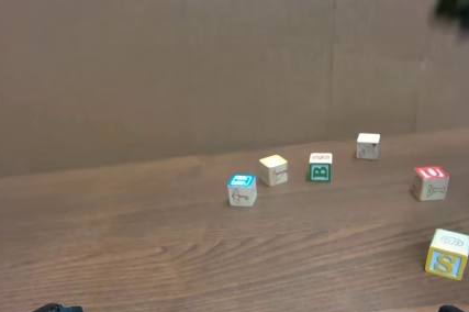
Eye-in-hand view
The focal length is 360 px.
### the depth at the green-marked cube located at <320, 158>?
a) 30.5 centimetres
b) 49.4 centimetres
b

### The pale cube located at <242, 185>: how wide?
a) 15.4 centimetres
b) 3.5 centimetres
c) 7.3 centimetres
b

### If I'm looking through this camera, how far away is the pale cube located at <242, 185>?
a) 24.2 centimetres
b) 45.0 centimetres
b

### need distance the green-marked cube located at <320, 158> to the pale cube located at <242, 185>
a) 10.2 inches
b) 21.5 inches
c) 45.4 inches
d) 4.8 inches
d

